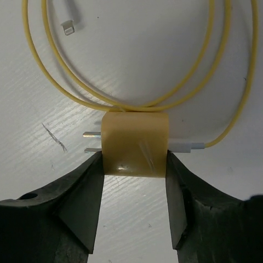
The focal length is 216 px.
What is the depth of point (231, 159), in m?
0.16
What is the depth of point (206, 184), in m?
0.09
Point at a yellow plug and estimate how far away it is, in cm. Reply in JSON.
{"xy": [135, 144], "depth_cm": 13.3}
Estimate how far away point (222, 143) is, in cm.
15.5
